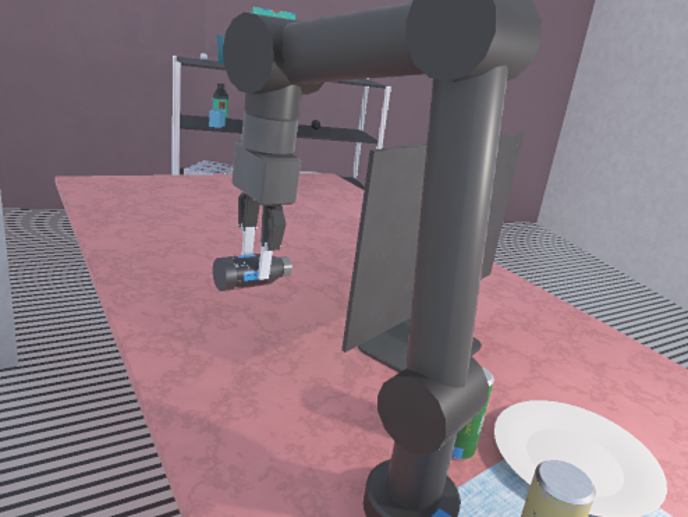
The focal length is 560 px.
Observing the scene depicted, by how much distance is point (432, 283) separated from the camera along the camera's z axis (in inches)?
22.42

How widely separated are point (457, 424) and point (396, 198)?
35.5cm

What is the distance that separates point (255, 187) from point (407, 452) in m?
0.37

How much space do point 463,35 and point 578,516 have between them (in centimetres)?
50.6

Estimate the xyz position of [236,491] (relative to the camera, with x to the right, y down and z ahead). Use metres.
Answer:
(-0.135, 0.291, 0.708)

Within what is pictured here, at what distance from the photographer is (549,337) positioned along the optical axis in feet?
3.91

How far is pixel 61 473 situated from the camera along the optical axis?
1.67 metres

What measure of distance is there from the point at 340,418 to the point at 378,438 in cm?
6.7

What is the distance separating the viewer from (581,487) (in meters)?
0.61

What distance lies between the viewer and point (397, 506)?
0.67m

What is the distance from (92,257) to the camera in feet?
4.23

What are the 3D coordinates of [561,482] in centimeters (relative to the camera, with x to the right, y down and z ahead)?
(24.0, 24.7, 60.9)

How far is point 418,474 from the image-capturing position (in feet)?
2.11

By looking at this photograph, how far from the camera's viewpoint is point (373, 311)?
891mm

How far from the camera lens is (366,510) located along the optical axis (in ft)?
2.24

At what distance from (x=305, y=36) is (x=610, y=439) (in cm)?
74.8

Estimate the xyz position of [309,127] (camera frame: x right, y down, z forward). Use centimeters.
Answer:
(-14.6, -56.5, 241.6)
